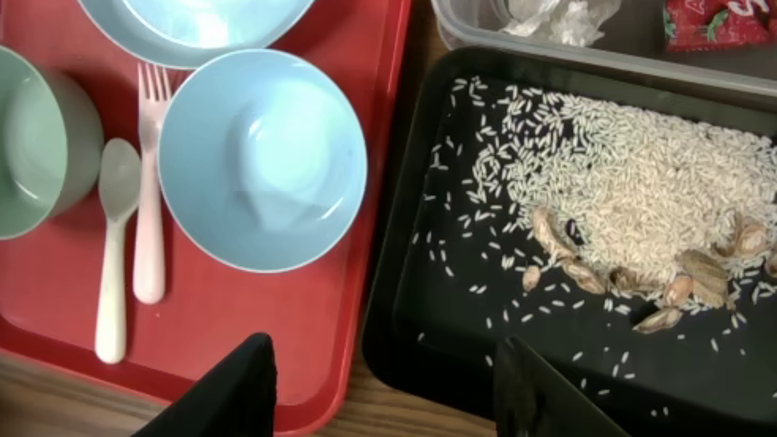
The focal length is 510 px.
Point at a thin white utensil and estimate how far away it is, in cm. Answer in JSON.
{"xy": [155, 82], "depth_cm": 32.3}
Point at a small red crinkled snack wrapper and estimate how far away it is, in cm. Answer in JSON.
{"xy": [724, 13], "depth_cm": 24.8}
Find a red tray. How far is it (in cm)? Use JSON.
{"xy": [26, 280], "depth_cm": 36.9}
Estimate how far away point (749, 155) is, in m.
0.262
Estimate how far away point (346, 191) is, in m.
0.300
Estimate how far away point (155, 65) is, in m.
0.320
